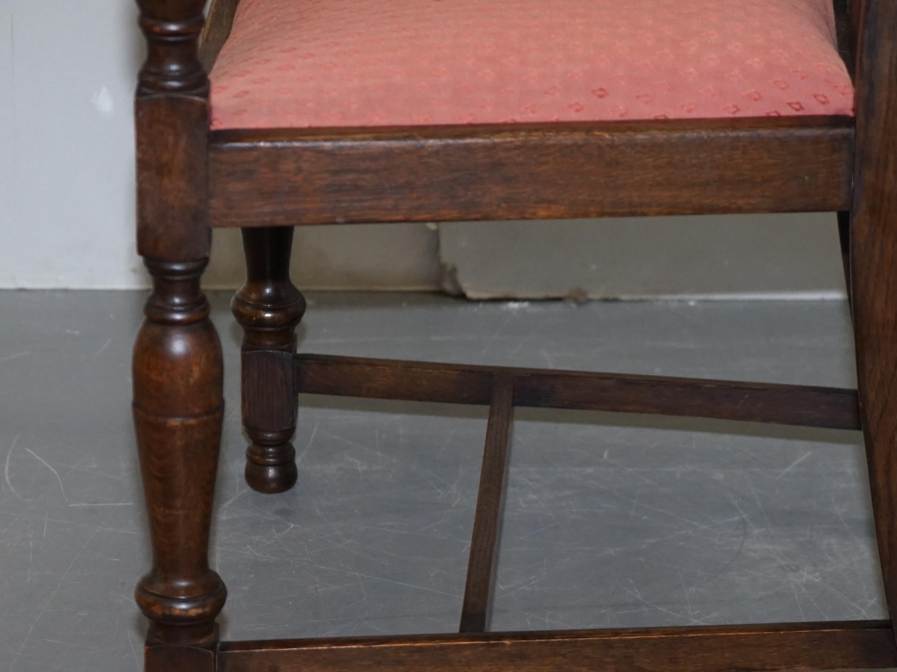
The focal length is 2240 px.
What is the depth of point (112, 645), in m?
1.707
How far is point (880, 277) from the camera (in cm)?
144.0
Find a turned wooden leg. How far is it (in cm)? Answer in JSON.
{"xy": [181, 527], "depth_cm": 143.7}
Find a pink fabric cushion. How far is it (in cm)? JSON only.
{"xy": [532, 14], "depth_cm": 141.0}
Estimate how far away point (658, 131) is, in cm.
138.4
